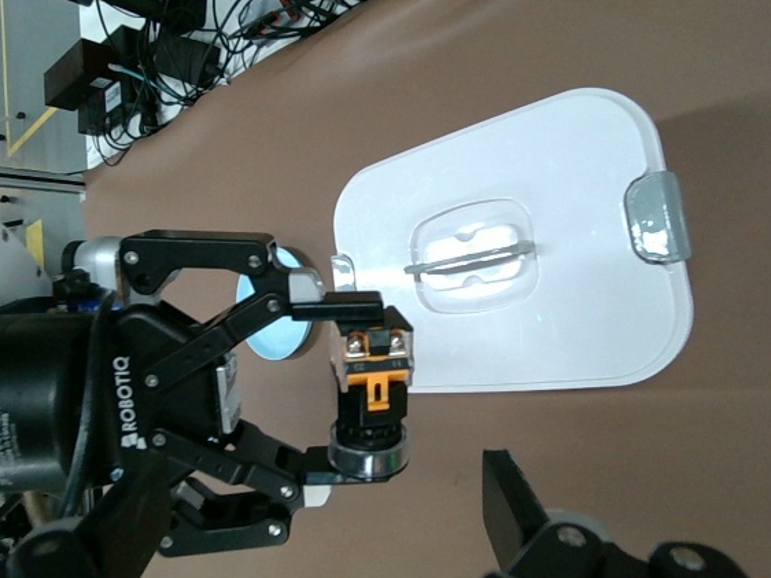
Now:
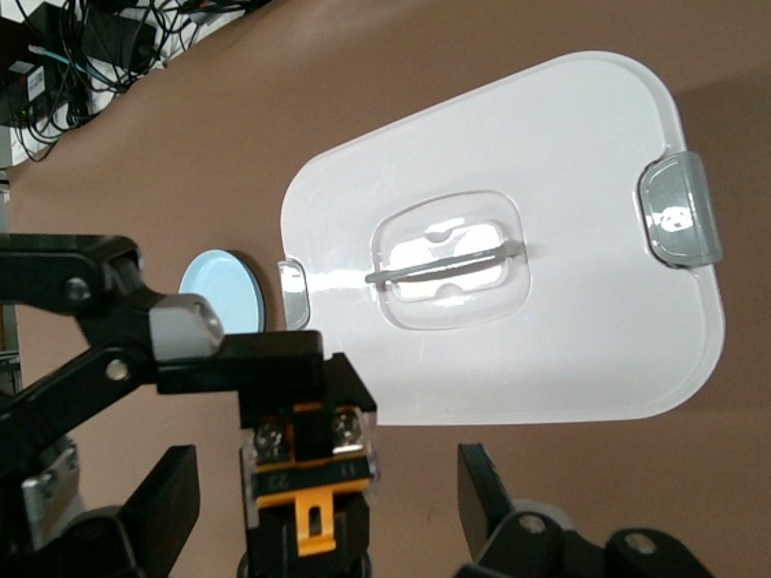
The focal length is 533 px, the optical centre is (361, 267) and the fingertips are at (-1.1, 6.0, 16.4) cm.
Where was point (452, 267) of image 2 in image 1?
[475, 261]
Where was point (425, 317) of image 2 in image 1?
[453, 303]
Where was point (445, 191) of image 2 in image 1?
[471, 199]
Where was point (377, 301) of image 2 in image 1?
[414, 289]
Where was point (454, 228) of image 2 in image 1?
[478, 230]
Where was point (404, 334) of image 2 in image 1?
[435, 316]
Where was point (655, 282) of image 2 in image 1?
[637, 275]
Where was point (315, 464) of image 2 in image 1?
[378, 359]
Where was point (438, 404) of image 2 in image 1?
[461, 373]
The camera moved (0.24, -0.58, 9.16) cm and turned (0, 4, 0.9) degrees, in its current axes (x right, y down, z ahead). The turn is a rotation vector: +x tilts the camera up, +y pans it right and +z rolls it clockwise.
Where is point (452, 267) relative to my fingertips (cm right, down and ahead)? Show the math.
Match in image 1: (475, 261)
Lens distortion: small, but the parallax is too slight for a reliable depth
Depth ≈ 38.0 cm
Right of the camera = (x - centre x) * depth / focal length = (452 - 361) * 38.0 / 533 = 6.5 cm
Down from the camera = (y - centre y) * depth / focal length = (267 - 267) * 38.0 / 533 = 0.0 cm
Offset = (right, down, depth) - fingertips = (6.5, 0.0, 38.0) - (-1.1, 6.0, 16.4) = (7.6, -6.0, 21.6) cm
Is that point where the fingertips would close? no
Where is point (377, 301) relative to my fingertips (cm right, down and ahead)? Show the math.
Match in image 1: (414, 289)
Lens distortion: small, but the parallax is too slight for a reliable depth
Depth ≈ 42.4 cm
Right of the camera = (x - centre x) * depth / focal length = (377 - 361) * 42.4 / 533 = 1.3 cm
Down from the camera = (y - centre y) * depth / focal length = (301 - 267) * 42.4 / 533 = 2.7 cm
Offset = (right, down, depth) - fingertips = (1.3, 2.7, 42.4) - (-1.1, 6.0, 16.4) = (2.4, -3.3, 26.0) cm
Is that point where the fingertips would close? no
